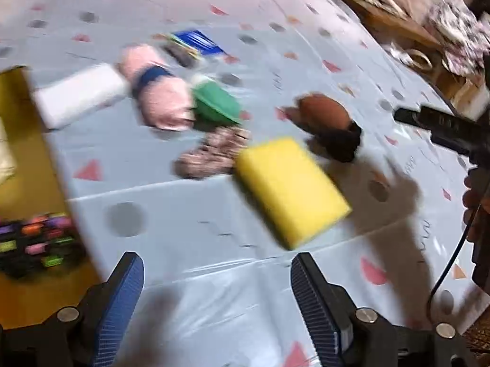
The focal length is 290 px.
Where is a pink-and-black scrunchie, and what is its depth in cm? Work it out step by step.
Position in the image: (212, 151)
Endpoints: (202, 140), (227, 173)
Size in the image = √((227 - 202)² + (173 - 140)²) = 41 px
True size ≈ 4.2 cm
Distance from the camera = focal length × true size / size in the image = 290 × 4.2 / 41 = 29.7 cm
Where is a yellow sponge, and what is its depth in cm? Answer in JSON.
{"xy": [292, 192], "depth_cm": 25.1}
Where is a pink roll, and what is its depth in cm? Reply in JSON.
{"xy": [160, 92], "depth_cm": 28.1}
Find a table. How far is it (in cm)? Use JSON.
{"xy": [176, 227], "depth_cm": 23.5}
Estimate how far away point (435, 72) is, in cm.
133.6
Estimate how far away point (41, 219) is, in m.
0.180
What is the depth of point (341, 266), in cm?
24.4
